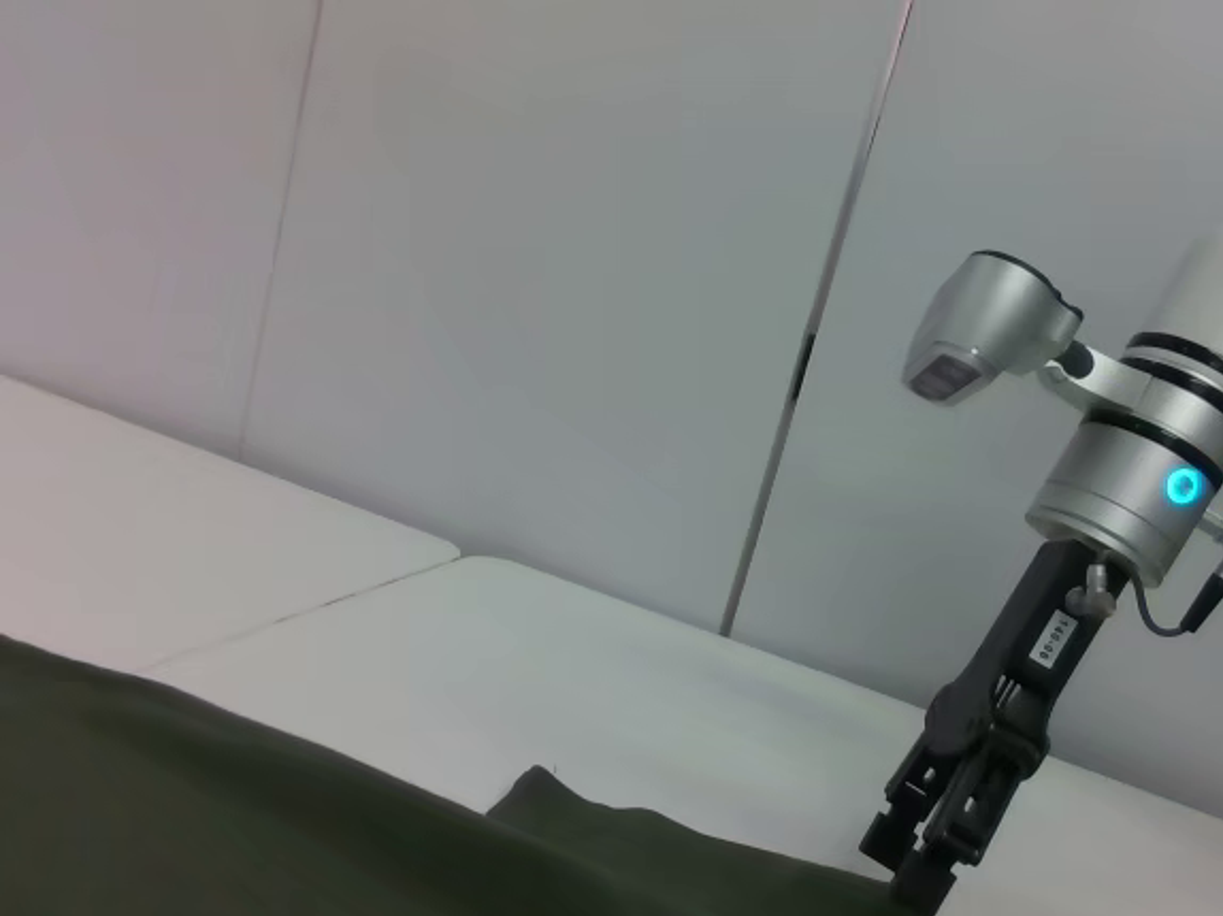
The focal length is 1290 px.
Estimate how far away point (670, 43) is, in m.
0.786
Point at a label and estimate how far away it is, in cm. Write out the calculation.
Pixel: (1057, 629)
Edges: (1039, 664), (1067, 616)
Apparent size = sqrt((1067 - 1039)^2 + (664 - 616)^2) = 56 px
True size ≈ 2.1 cm
Distance from the camera = focal length * true size / apparent size = 1290 * 2.1 / 56 = 48.4 cm
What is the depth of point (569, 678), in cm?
69.2
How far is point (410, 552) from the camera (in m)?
0.829
